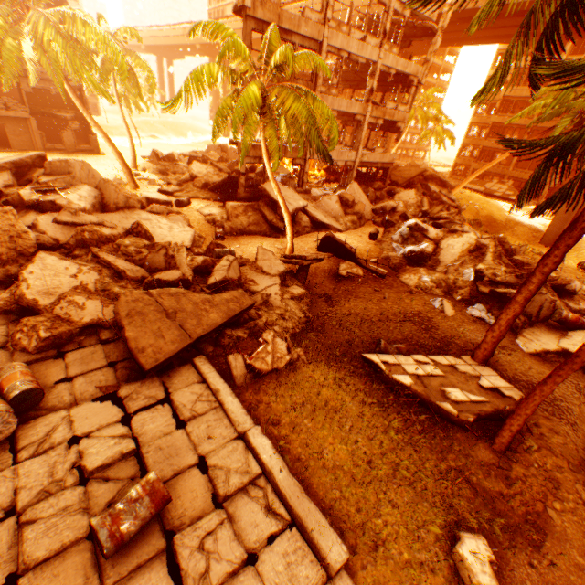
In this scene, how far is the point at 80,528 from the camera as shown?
13.9ft

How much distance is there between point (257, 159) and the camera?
17.4 metres

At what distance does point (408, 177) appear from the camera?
27375 mm

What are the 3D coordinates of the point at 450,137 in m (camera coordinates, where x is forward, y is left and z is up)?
(38.38, -20.69, 20.33)

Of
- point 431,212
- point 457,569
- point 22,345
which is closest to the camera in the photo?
point 457,569

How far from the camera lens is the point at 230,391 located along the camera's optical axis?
659cm

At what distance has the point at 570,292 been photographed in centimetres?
1262

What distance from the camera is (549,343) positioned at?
1032 centimetres

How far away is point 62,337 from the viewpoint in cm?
717

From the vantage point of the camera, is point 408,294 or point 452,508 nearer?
point 452,508

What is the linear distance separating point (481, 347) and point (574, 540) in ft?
15.1

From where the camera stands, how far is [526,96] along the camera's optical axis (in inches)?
1455

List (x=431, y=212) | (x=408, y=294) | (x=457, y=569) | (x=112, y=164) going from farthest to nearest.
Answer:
1. (x=112, y=164)
2. (x=431, y=212)
3. (x=408, y=294)
4. (x=457, y=569)

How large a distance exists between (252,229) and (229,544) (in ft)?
47.4

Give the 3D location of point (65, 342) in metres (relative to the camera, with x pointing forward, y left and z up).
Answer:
(7.25, 5.63, -1.24)

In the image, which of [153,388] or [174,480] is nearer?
[174,480]

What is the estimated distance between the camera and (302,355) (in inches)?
324

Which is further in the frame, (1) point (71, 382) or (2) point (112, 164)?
(2) point (112, 164)

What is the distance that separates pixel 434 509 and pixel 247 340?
572cm

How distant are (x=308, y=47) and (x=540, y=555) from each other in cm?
2156

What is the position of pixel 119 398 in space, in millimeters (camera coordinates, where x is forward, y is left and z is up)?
(6121, 3625, -2228)

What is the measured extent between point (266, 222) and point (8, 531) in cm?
1498

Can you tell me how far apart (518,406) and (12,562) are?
9.24 meters
